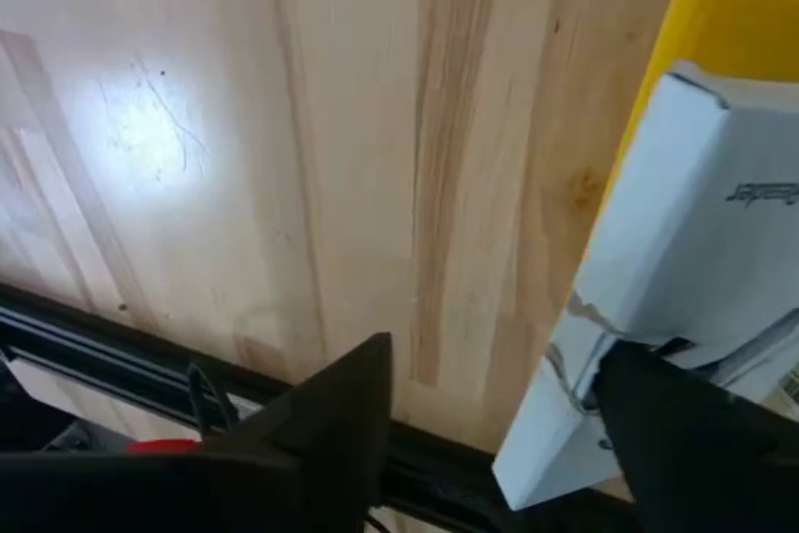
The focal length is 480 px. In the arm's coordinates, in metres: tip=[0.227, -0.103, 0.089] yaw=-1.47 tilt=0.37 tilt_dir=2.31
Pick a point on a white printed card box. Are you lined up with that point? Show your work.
White printed card box: pixel (743, 237)
Spot straight below the gripper: (549, 197)
Error right in the image ≈ 0.043 m
Error up in the image ≈ 0.035 m (measured parallel to the ground, though from here the point appears below the landing spot)
Image right, in the arm's axes = (cos(yaw), sin(yaw)) = (cos(-1.47), sin(-1.47)) = (0.101, -0.995)
Image up, in the arm's axes = (-sin(yaw), cos(yaw)) = (0.995, 0.101)
Move = error right · image right + error up · image up = 0.043 · (0.101, -0.995) + 0.035 · (0.995, 0.101) = (0.039, -0.039) m
Goal = tip + move = (0.227, -0.103) + (0.039, -0.039) = (0.266, -0.142) m
Distance to move = √(0.039² + (-0.039)²) = 0.055 m
Lined up (within 0.02 m)? 0.055 ≥ 0.02, so no
